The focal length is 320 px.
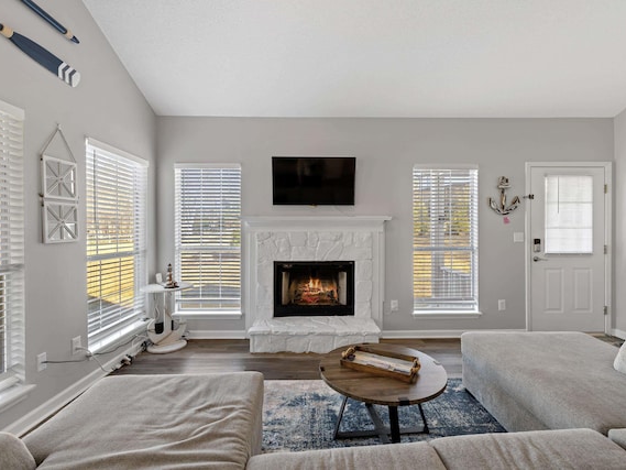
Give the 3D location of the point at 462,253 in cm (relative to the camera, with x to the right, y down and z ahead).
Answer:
(182, 23, 386)

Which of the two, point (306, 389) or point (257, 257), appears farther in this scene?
point (257, 257)

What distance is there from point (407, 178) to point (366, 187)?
0.49 metres

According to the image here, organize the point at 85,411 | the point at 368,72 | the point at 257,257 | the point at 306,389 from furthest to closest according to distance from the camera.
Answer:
the point at 257,257 → the point at 368,72 → the point at 306,389 → the point at 85,411

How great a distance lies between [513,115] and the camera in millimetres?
3693

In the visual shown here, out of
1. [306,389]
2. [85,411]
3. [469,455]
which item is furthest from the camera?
[306,389]

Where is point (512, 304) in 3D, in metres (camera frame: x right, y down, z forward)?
(2.39, 0.83, 3.79)

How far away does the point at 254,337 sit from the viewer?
11.1ft

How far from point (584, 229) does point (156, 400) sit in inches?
183

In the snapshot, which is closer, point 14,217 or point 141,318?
point 14,217

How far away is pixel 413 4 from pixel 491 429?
3.06 m

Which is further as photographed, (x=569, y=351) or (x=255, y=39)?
(x=255, y=39)

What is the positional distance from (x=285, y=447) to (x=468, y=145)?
357 cm

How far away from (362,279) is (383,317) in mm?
543

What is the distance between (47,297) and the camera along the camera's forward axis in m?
2.34

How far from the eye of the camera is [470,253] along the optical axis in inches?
152

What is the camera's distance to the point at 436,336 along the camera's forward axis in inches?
149

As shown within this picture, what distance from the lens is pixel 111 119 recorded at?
10.1 ft

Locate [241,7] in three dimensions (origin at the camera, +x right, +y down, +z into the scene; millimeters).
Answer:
(-553, -1773, 2526)

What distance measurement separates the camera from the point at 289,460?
1131 mm

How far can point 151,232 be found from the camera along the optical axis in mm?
3740

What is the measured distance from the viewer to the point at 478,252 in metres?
3.79

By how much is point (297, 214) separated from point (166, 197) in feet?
5.11
